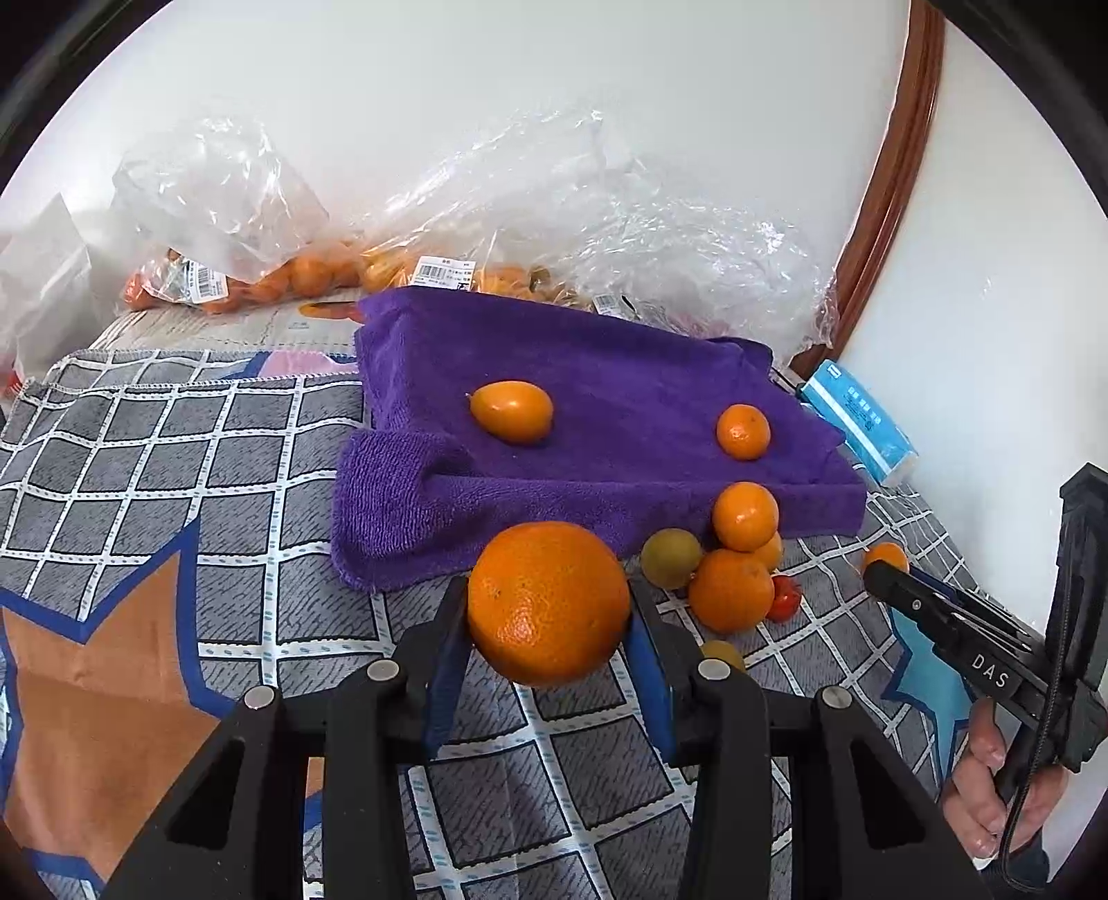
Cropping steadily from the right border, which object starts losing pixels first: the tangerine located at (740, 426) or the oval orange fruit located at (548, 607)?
the tangerine
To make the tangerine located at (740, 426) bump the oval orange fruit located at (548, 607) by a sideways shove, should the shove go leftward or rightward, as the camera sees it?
leftward
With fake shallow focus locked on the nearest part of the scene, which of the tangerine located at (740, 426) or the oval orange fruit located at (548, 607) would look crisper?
the oval orange fruit
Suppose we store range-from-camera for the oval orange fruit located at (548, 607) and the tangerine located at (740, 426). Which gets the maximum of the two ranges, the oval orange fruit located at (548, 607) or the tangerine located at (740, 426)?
the tangerine
